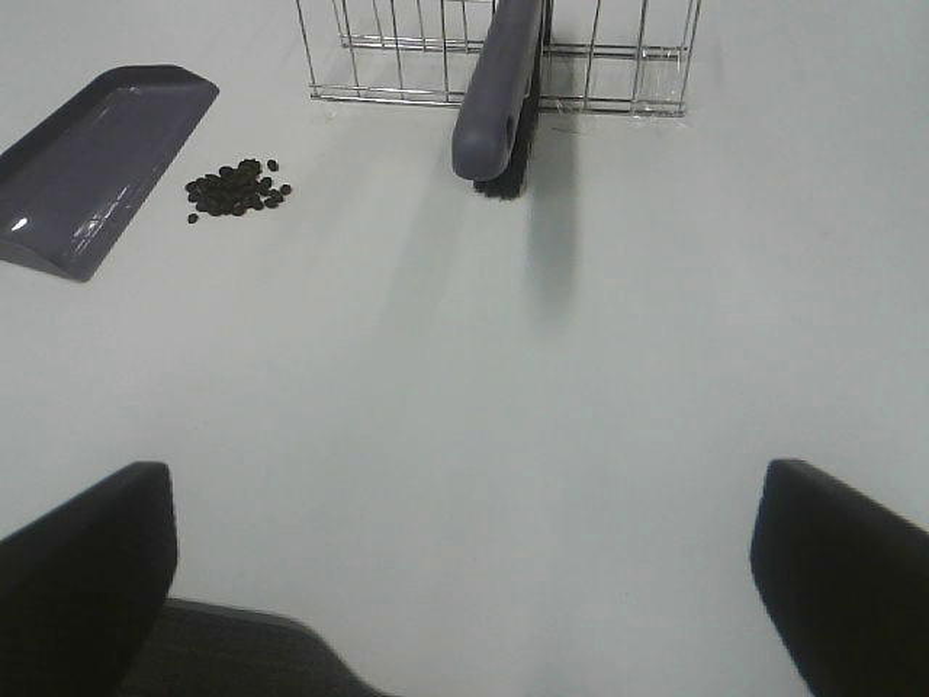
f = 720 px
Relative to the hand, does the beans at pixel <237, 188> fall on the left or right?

left

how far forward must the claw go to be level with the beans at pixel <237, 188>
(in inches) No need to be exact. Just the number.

17

